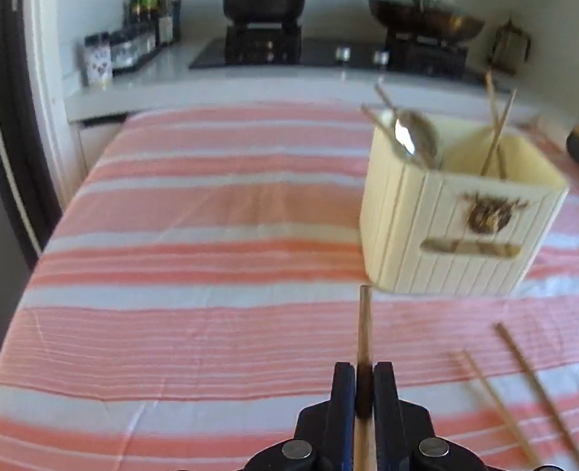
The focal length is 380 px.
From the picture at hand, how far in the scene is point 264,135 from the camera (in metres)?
0.574

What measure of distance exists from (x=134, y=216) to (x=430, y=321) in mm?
328

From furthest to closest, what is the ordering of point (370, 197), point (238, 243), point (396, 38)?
point (396, 38) → point (238, 243) → point (370, 197)

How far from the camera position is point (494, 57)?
107.3cm

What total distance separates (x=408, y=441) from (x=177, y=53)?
39.97 inches

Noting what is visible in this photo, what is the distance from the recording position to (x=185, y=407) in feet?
0.775

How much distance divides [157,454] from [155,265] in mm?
181

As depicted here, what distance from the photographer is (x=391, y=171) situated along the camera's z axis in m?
0.269

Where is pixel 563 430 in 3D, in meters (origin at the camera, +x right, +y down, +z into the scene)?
(0.206, 0.148, 0.205)

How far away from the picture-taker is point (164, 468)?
0.656ft

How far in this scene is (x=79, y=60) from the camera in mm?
659

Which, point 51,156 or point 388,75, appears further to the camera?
point 388,75

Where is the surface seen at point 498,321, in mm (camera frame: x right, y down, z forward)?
(185, 75, 294)

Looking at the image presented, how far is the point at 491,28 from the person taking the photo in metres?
1.079

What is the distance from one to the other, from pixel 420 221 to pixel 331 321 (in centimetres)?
10.7

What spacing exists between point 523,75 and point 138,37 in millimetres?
1159

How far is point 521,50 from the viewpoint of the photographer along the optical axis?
38.94 inches

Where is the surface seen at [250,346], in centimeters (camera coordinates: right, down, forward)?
(-3.1, 8.3, 27.8)

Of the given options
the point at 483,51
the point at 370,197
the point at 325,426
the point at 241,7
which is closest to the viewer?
the point at 325,426

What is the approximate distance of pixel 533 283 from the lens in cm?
33.5

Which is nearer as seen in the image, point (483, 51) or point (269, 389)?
point (269, 389)

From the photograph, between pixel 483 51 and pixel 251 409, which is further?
pixel 483 51

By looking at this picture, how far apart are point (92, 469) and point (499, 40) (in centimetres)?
143.9
